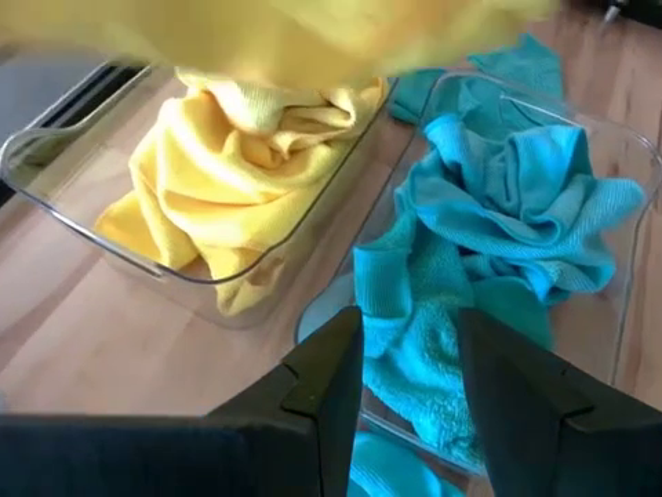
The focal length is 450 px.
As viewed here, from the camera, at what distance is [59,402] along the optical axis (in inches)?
11.93

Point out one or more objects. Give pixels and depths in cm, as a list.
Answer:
- teal bin (642, 164): 41.3 cm
- yellow bin (55, 193): 38.4 cm

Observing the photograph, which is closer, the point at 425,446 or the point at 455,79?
the point at 425,446

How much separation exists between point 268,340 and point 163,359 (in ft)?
0.233

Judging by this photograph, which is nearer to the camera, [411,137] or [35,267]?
[35,267]

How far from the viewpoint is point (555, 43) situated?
0.499 meters

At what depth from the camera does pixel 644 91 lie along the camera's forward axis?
0.465 metres

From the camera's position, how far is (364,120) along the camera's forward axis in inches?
12.16

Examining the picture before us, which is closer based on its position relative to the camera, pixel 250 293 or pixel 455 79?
pixel 250 293

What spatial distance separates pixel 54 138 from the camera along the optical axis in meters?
0.411

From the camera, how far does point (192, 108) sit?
29.4 centimetres

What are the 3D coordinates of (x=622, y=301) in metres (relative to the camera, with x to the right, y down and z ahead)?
(0.238, 0.043, 0.340)

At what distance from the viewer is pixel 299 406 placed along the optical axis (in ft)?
0.202

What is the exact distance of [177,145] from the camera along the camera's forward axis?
30.4 centimetres

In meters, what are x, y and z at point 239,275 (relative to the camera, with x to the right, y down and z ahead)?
(-0.060, 0.018, 0.306)

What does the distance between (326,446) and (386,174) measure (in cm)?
35.3

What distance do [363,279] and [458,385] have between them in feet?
0.255

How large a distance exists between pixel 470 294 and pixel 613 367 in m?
0.147
